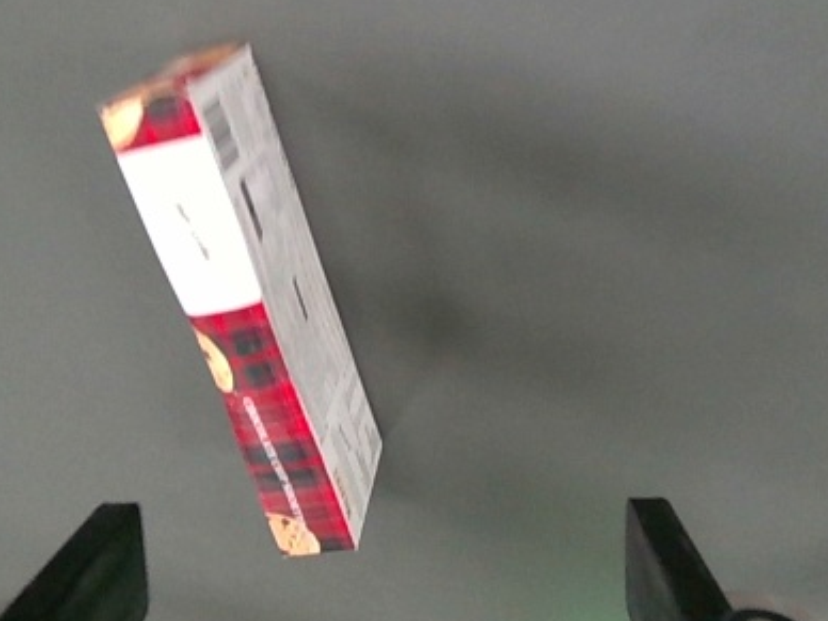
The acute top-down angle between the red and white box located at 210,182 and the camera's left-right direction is 75 deg.
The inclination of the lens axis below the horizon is 59 deg.
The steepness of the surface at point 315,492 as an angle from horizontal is 2 deg.
